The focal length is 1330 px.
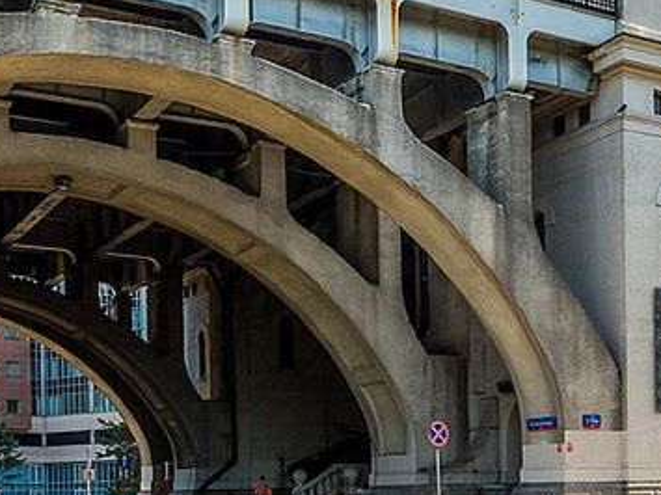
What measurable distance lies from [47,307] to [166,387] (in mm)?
5290

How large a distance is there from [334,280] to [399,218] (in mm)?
3860

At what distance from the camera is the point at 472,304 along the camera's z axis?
31.9 meters

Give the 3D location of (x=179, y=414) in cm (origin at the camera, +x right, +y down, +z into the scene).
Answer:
(-548, 606, 4844)

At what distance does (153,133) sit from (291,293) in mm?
5895

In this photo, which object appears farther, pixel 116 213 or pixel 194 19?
pixel 116 213

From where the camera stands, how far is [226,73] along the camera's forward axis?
27.6 m

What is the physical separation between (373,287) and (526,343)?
207 inches

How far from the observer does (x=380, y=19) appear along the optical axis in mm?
30184

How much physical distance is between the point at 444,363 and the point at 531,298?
17.9 ft

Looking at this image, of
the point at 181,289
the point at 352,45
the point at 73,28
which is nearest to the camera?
the point at 73,28

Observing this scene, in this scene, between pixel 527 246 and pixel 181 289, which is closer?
pixel 527 246

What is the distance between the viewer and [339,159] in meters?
30.1

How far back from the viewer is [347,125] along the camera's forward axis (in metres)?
29.2

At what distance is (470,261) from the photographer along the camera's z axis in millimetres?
31012

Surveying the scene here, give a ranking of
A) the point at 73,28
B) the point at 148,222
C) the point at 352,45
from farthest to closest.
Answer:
the point at 148,222 > the point at 352,45 > the point at 73,28

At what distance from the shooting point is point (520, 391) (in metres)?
32.1

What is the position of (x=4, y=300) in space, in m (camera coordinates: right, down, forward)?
(-11.84, 1.93, 48.49)

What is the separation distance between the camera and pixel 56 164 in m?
32.6

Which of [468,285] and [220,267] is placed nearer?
[468,285]

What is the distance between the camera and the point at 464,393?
36.3m

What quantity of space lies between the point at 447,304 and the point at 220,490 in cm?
1408

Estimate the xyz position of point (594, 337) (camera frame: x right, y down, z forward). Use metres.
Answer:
(6.24, 2.13, 31.47)
